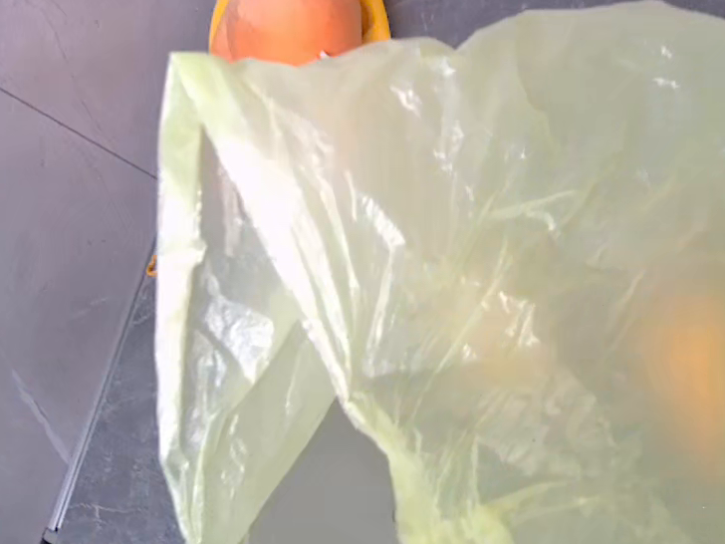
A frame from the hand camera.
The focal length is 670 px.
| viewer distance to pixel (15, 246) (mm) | 702 |
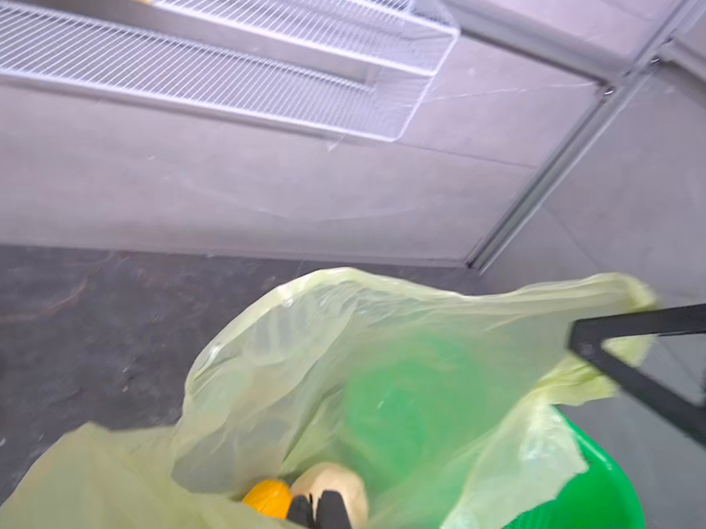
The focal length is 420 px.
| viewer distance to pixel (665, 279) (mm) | 687 |
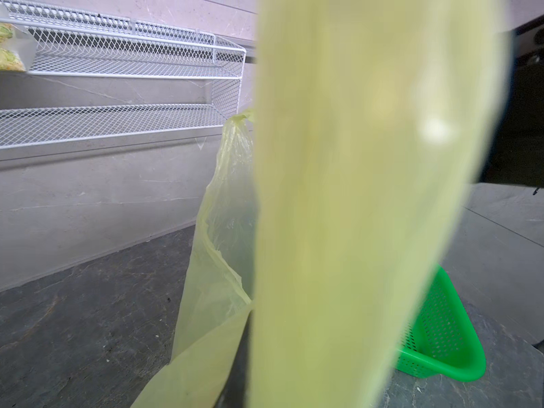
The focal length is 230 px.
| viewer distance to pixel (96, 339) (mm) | 377 |
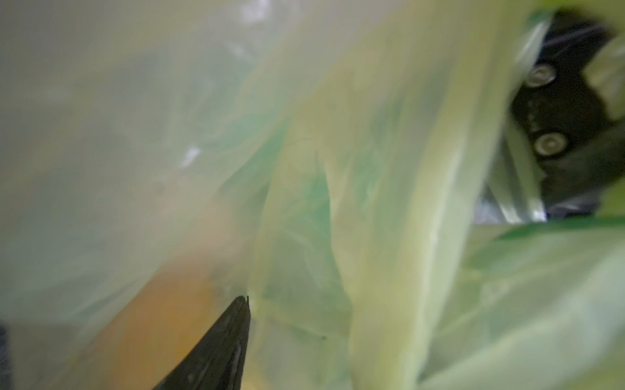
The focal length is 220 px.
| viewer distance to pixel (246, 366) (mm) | 141 |
